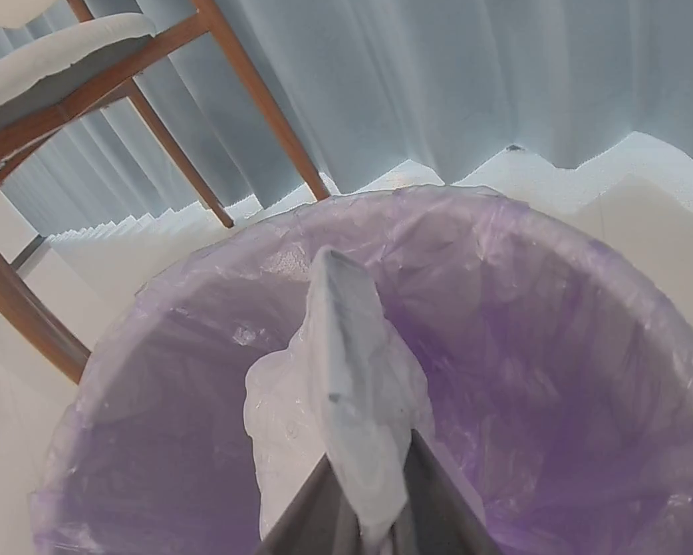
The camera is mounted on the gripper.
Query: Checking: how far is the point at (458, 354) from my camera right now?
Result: 155 mm
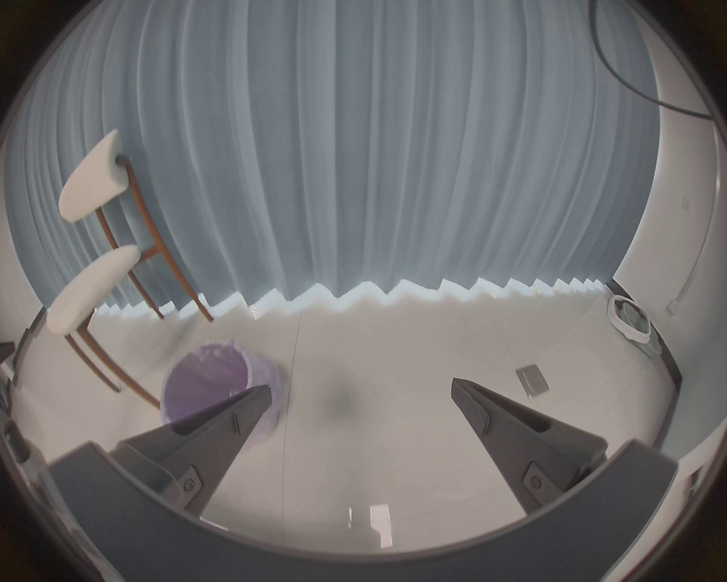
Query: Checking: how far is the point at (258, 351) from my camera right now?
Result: 637 mm
